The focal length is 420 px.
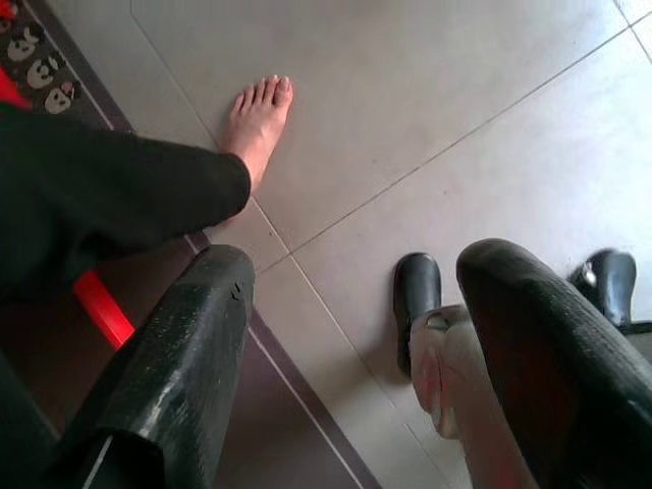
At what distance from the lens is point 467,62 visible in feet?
1.982

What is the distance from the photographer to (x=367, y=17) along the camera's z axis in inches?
24.00

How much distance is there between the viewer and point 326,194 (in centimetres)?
64.4

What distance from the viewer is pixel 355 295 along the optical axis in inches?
25.81

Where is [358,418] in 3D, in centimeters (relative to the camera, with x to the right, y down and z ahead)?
(4.5, 28.1, 66.1)

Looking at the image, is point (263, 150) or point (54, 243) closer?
point (54, 243)

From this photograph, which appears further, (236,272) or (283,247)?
(283,247)

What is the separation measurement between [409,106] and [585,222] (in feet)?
1.032

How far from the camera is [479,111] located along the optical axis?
0.610 metres

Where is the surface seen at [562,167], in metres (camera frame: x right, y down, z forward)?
(0.343, -0.112, 0.608)

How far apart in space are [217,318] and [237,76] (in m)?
0.639

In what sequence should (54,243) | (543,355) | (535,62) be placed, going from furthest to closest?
(535,62) > (54,243) > (543,355)

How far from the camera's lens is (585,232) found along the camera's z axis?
0.614m

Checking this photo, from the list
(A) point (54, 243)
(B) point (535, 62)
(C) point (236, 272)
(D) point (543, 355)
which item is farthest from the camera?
(B) point (535, 62)

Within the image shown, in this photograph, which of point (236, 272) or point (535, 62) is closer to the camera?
point (236, 272)

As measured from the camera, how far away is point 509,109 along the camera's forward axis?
1.986 ft

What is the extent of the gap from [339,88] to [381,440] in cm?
55.7

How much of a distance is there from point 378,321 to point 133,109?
1.701ft

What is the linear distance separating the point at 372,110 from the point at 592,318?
1.963ft

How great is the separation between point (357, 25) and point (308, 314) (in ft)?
1.463

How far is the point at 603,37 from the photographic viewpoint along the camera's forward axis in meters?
0.589

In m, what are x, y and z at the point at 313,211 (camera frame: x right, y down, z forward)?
(-0.027, -0.050, 0.648)

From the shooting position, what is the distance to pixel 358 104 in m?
0.625
